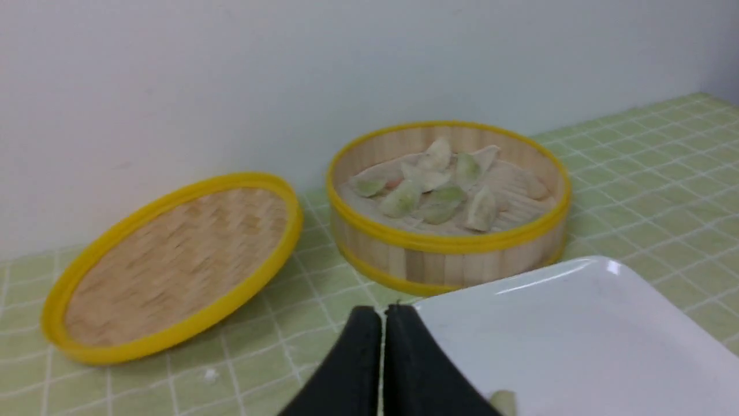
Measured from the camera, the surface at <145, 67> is 53.2 centimeters away.
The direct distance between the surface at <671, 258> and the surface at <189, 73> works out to 53.5 centimeters.
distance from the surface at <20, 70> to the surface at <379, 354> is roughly 54.1 centimeters
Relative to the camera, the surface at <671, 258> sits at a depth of 53.7 centimeters.
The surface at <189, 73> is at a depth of 55.1 centimeters.
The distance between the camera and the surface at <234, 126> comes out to 60.1 centimeters.
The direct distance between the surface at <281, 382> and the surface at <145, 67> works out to 34.3 centimeters.
